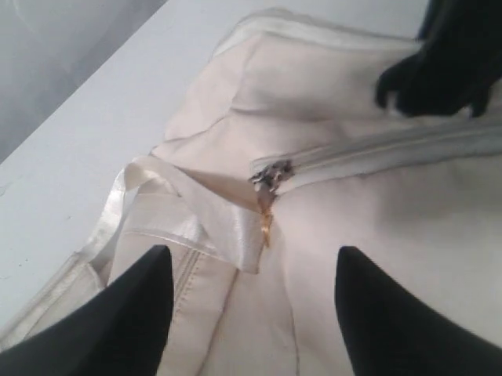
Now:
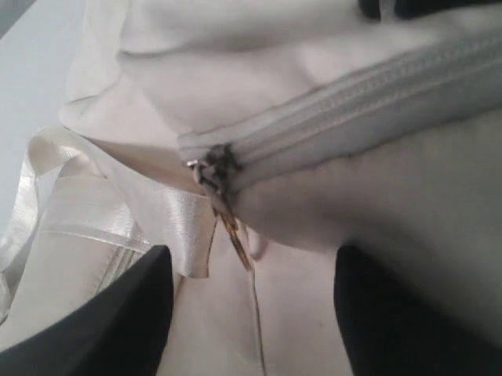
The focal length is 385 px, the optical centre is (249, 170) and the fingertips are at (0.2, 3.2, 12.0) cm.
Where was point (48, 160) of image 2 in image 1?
[133, 180]
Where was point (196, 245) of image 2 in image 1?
[251, 248]
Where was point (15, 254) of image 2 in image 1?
[99, 249]
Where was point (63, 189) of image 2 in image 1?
[144, 202]
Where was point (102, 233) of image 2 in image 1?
[176, 237]
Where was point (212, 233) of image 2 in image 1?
[263, 240]
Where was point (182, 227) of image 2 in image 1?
[242, 234]
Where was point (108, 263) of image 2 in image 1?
[181, 259]
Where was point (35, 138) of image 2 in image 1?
[131, 163]
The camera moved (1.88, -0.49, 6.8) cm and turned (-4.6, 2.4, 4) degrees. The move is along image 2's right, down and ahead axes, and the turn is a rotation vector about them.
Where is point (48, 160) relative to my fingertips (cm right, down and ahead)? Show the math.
In image 1: (133, 180)
Lens distortion: small
Without the rotation = (133, 180) rotated by (4.6, -2.4, -4) degrees = (115, 158)
Disparity in x = 115 − 48 = 67 px
Pixels from centre = 115 − 249 = -134 px
Depth = (focal length × move right − pixels from centre × move ahead) ÷ disparity = (385 × 1.88 − (-134) × 6.8) ÷ 67 = (723.8 − (-911.2)) ÷ 67 = 1635 ÷ 67 = 24.4 cm
Right of the camera = (x − centre x) × depth ÷ focal length = (48 − 249) × 24.4 ÷ 385 = -12.7 cm
Down from the camera = (y − centre y) × depth ÷ focal length = (160 − 170) × 24.4 ÷ 385 = -0.6 cm
Offset = (right, down, depth) − fingertips = (-12.7, -0.6, 24.4) − (0.2, 3.2, 12.0) = (-12.9, -3.8, 12.4) cm
Would the fingertips close on that exact spot? no
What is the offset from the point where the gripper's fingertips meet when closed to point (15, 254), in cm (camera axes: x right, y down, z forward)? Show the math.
In image 1: (99, 249)
Lens distortion: small
Without the rotation = (99, 249) rotated by (4.6, -2.4, -4) degrees = (87, 229)
Disparity in x = 87 − 15 = 72 px
Pixels from centre = 87 − 249 = -162 px
Depth = (focal length × move right − pixels from centre × move ahead) ÷ disparity = (385 × 1.88 − (-162) × 6.8) ÷ 72 = (723.8 − (-1101.6)) ÷ 72 = 1825.4 ÷ 72 = 25.4 cm
Right of the camera ≈ -15.3 cm
Down from the camera ≈ 5.4 cm
Offset = (right, down, depth) − fingertips = (-15.3, 5.4, 25.4) − (0.2, 3.2, 12.0) = (-15.5, 2.2, 13.4) cm
Would the fingertips close on that exact spot? no
